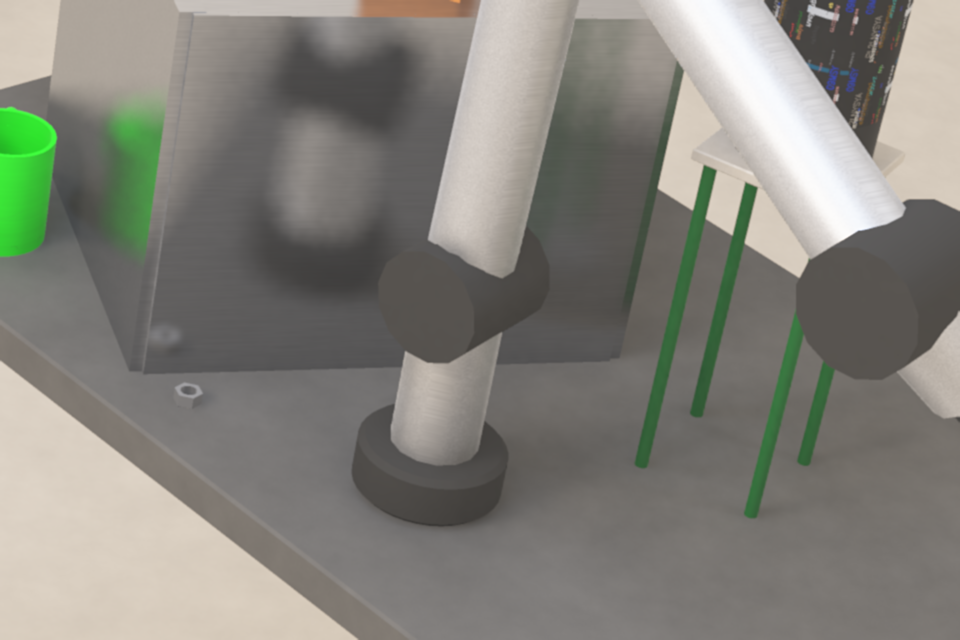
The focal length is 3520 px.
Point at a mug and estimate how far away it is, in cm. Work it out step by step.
Pixel: (24, 180)
Edges: (27, 252), (28, 113)
Size in pixels = √((28 - 27)² + (252 - 113)²) = 139 px
True size ≈ 9.5 cm
Depth = focal length × true size / size in pixels = 3520 × 9.5 / 139 = 240.6 cm
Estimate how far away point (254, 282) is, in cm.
227.1
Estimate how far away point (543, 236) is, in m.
2.321
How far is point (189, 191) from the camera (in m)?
2.218
